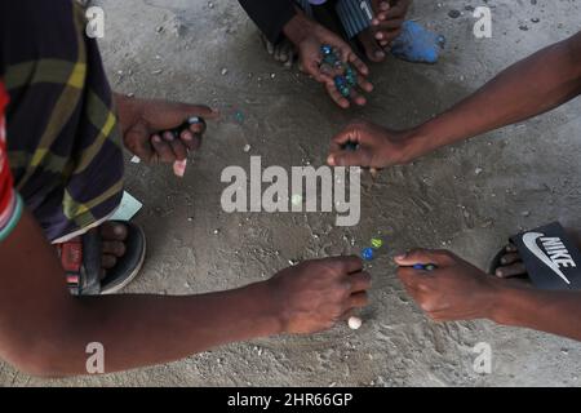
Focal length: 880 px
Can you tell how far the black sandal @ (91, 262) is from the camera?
1.28 m
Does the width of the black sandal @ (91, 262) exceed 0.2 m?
no
